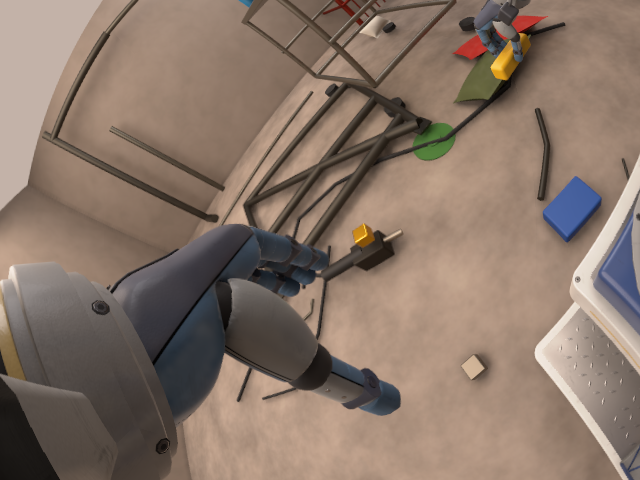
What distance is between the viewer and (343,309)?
3.726 ft

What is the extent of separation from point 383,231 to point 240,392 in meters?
1.20

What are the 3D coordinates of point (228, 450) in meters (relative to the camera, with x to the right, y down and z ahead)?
(-0.562, 1.292, 1.281)

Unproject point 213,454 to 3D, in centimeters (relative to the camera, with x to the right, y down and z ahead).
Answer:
(-71.9, 144.8, 136.7)

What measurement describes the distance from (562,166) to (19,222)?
433.6cm

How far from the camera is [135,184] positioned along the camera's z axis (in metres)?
2.60

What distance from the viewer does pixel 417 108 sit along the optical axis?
1.27m

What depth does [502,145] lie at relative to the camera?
0.85 m

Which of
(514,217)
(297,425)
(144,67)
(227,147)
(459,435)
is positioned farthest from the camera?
(227,147)

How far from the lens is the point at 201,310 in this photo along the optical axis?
0.06 metres

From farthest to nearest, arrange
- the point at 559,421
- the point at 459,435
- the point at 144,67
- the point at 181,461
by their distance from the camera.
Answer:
the point at 144,67 → the point at 181,461 → the point at 459,435 → the point at 559,421

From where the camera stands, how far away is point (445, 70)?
121.4 centimetres

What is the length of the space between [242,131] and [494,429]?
11.170ft

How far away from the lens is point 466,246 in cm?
84.3

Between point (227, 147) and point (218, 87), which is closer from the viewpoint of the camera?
point (218, 87)

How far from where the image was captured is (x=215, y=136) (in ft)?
9.66

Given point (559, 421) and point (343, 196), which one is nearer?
point (559, 421)

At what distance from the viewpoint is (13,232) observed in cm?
162.7

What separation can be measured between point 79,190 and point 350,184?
3470mm

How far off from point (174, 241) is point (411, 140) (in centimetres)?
340.3

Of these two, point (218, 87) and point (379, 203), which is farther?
point (218, 87)

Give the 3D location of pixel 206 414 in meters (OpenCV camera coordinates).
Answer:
(-0.823, 1.266, 1.603)

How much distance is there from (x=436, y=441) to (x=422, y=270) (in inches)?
23.31
